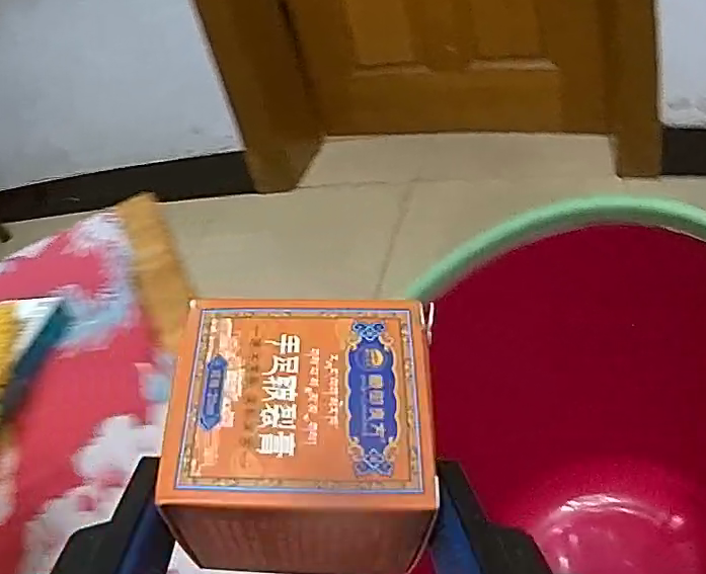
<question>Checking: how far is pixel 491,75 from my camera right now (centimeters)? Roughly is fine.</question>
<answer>147 centimeters</answer>
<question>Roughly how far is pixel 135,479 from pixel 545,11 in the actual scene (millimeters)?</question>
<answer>1484 millimeters</answer>
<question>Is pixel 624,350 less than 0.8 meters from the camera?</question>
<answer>yep</answer>
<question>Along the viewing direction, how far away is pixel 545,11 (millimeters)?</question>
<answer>1322 millimeters</answer>
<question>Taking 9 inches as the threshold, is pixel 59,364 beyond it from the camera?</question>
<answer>yep</answer>
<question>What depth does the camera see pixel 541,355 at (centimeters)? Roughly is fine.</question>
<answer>37 centimeters</answer>
